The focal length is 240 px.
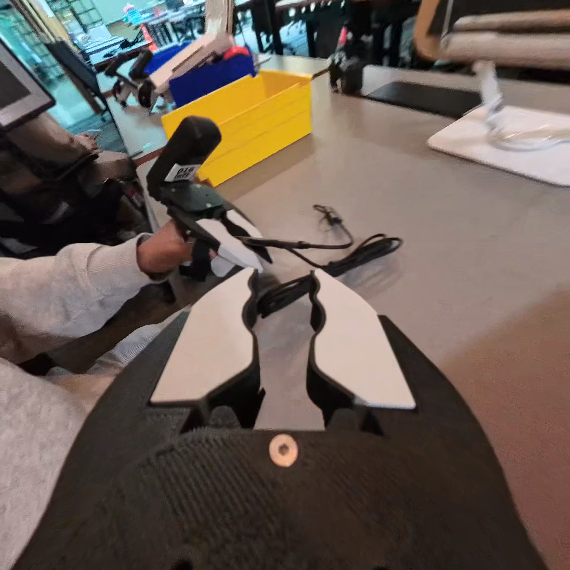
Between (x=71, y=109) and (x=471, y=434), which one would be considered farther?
(x=71, y=109)

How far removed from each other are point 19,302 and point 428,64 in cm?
253.7

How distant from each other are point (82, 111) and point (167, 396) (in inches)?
252.86

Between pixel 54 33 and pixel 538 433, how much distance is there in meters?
6.880

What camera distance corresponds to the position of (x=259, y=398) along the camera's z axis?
240 mm

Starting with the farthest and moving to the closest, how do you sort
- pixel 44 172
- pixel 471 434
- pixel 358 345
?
pixel 44 172 → pixel 358 345 → pixel 471 434

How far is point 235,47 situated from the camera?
730 mm

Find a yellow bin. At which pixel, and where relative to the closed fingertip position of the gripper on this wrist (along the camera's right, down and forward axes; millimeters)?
[246,123], offset (-73, -302, 313)

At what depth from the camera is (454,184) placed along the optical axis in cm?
35.4

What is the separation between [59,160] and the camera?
34.29 inches

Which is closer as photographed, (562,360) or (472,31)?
(562,360)

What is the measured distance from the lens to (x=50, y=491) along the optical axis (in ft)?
0.630

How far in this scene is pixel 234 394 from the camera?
0.227 feet

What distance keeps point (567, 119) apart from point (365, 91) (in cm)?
42.1

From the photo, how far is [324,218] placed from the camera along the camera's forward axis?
377 mm

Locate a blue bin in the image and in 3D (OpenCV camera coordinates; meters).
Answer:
[210,80], at (-0.239, -0.653, 0.763)

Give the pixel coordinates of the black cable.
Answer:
(364, 253)

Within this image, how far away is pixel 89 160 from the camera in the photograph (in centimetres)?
93.3

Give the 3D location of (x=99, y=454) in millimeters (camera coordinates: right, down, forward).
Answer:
(-41, 37, 52)

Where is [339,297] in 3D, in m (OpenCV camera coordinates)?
(0.024, 0.005, 0.105)
